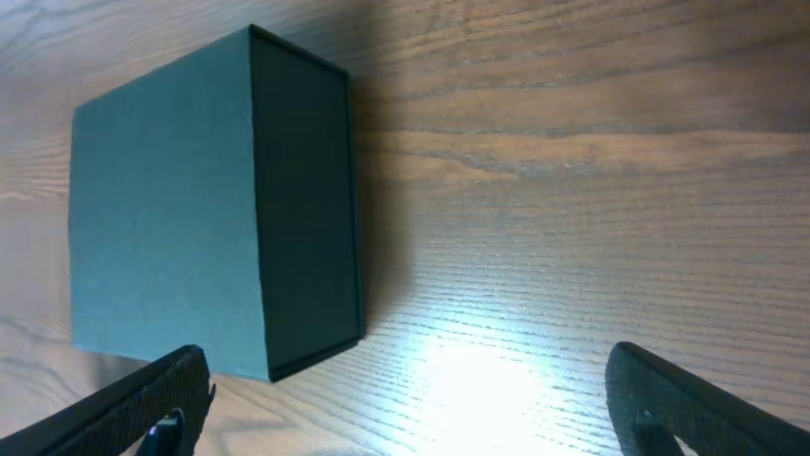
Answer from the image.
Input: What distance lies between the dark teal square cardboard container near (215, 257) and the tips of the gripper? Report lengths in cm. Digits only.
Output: 15.9
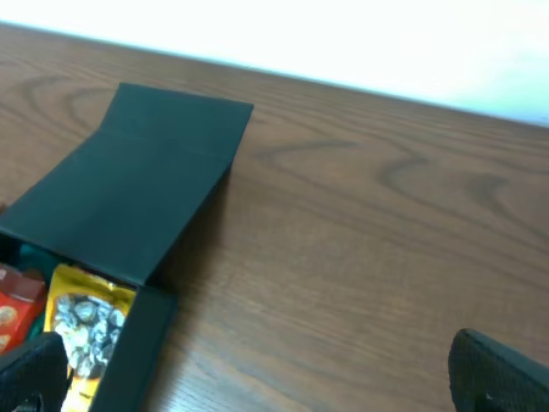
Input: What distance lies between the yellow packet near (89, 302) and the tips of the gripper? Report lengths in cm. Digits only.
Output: 33.1
